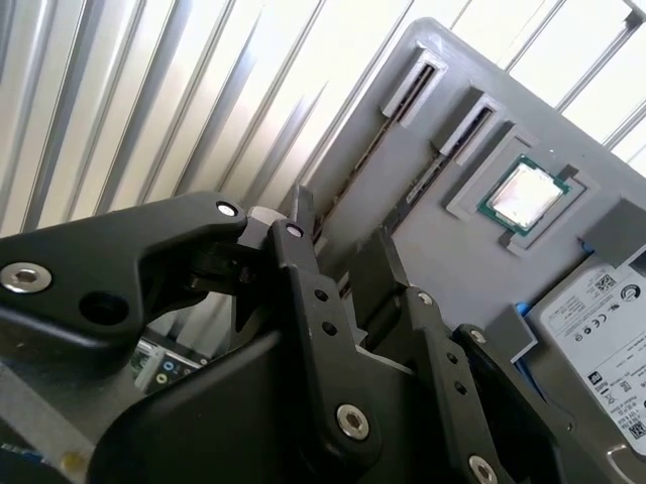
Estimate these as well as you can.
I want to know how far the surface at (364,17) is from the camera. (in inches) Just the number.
7.9
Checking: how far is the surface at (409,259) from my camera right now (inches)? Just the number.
10.1
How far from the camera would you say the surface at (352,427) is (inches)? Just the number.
2.4
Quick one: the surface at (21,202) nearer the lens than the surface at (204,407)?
no
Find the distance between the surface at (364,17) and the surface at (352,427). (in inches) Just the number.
7.9
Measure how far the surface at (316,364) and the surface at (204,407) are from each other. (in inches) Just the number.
0.8
